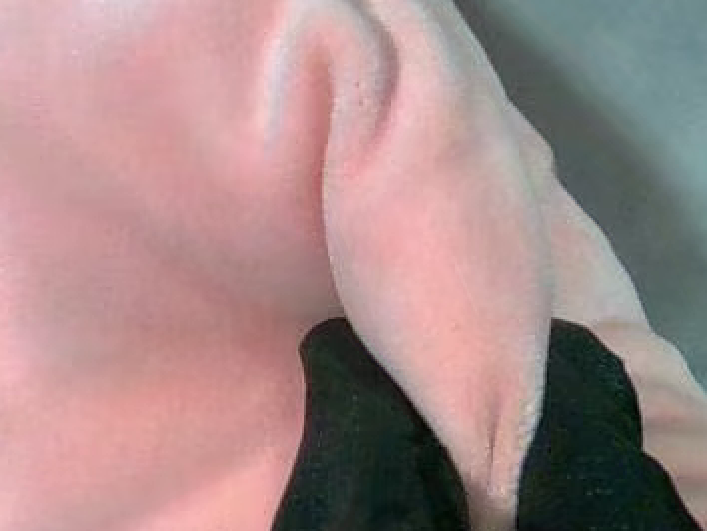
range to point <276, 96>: 3.3 in
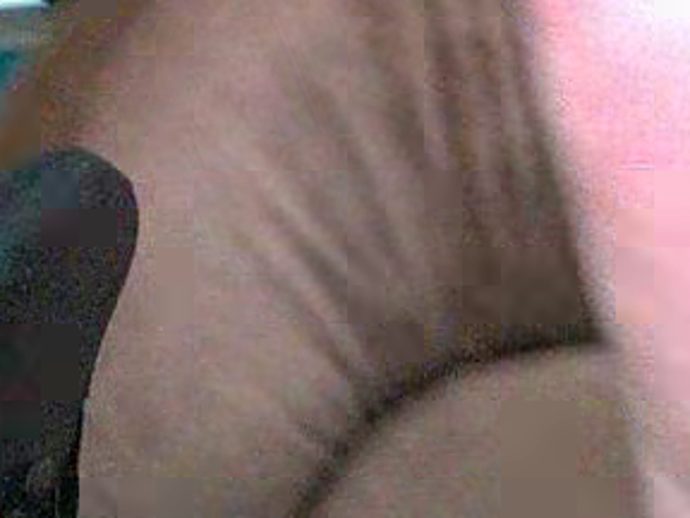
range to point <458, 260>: 26.4 in
